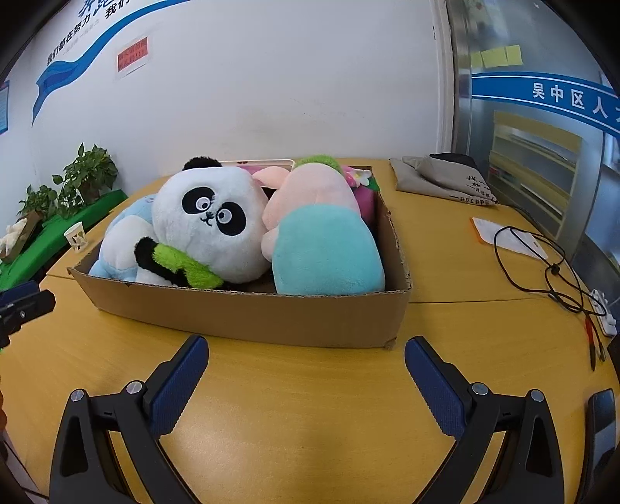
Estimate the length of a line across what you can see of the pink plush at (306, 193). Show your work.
Actual span ≈ 9.4 cm
Endpoints: (263, 216), (342, 175)
Apparent span = √((342 − 263)² + (216 − 175)²) = 89 px
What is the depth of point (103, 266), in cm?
24.5
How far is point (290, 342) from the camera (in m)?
0.224
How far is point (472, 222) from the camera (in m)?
0.414
